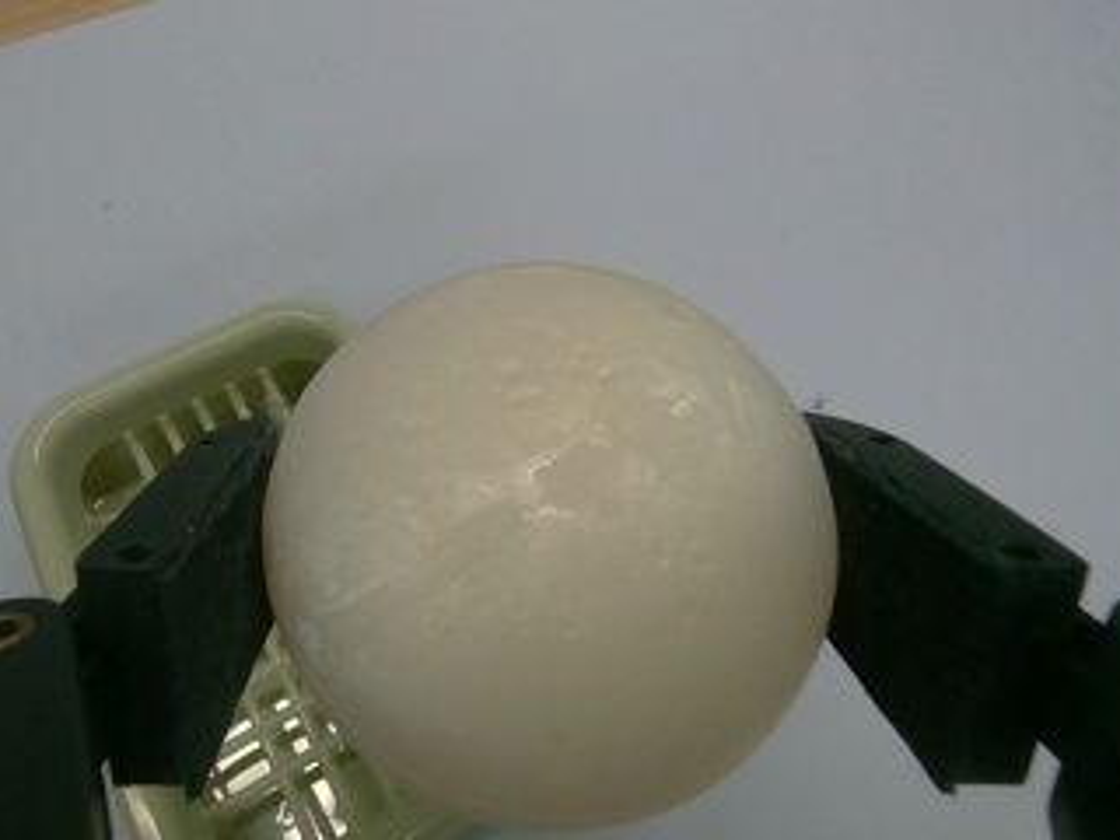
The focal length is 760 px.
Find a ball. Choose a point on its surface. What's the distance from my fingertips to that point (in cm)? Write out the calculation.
Where the fingertips would meet: at (523, 470), depth ≈ 11.4 cm
Ball: at (551, 540), depth ≈ 7.1 cm
Ahead = object depth - fingertip depth = 7.1 - 11.4 = -4.3 cm
Right of the fingertips ≈ -0.1 cm
Down from the fingertips ≈ 0.4 cm
Straight-line distance = sqrt(ahead^2 + right^2 + down^2) = sqrt((-4.3)^2 + (-0.1)^2 + 0.4^2) = 4.3 cm
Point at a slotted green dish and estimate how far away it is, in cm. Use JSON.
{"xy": [152, 435], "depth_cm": 18.1}
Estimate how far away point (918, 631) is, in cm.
7.6
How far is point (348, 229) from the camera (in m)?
0.235
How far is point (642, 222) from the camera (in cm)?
24.0
